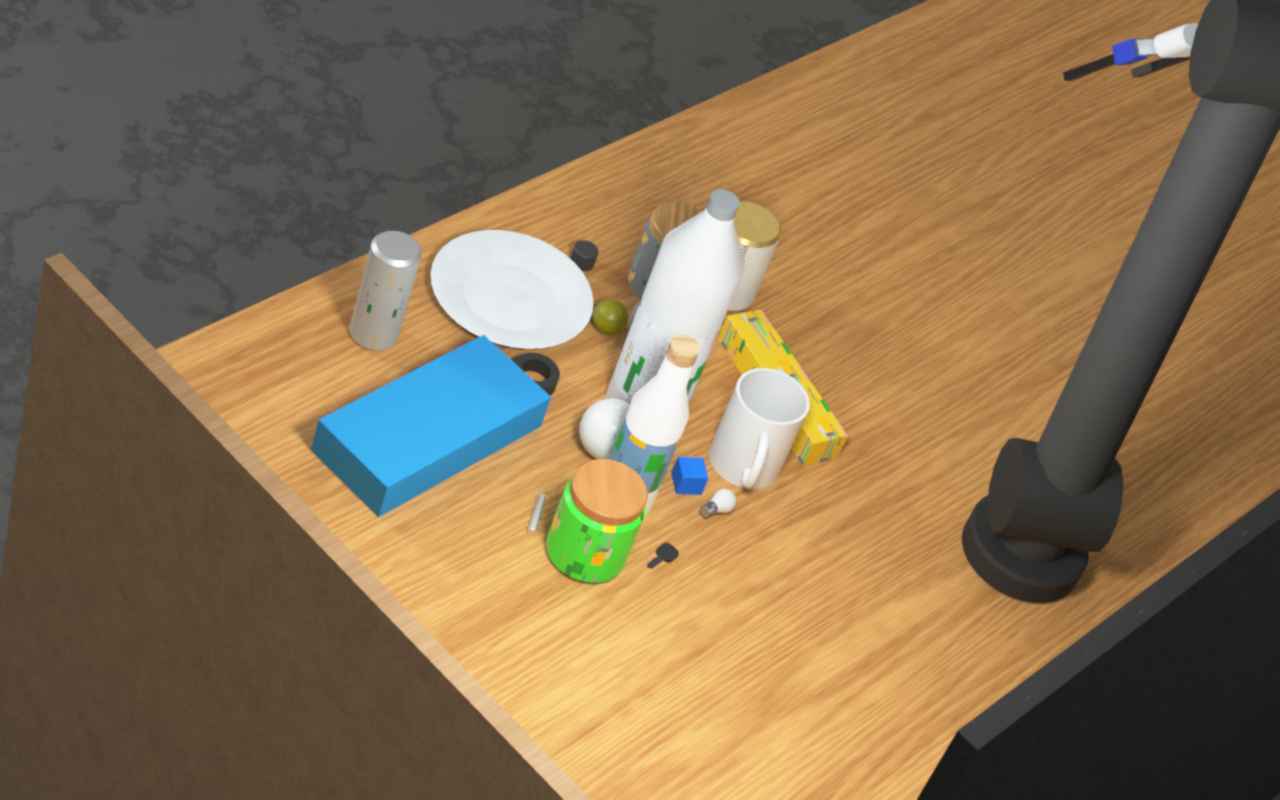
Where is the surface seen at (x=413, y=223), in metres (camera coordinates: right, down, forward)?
(-0.351, -0.274, 3.925)

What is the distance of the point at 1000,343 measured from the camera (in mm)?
2982

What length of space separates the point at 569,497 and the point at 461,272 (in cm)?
40.4

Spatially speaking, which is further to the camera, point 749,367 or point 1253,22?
point 749,367

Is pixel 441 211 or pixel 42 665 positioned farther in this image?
pixel 441 211

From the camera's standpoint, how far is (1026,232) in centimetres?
314.0

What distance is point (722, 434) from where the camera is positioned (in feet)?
8.826

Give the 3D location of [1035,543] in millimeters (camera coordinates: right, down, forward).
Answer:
(418, 152, 2676)

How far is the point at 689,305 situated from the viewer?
8.464 feet

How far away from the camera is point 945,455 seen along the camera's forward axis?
282.6 centimetres

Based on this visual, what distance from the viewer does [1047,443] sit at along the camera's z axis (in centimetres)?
261.7

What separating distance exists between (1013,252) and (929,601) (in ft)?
2.001

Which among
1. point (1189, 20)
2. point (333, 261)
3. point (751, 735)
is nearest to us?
point (751, 735)

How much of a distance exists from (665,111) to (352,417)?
1824 millimetres

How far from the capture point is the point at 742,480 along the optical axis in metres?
2.700

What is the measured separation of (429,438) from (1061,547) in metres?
0.682

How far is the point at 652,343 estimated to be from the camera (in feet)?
8.630

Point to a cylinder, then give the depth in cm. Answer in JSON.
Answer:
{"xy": [584, 255], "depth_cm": 285.8}

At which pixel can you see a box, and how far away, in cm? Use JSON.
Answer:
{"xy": [771, 352], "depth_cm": 280.8}
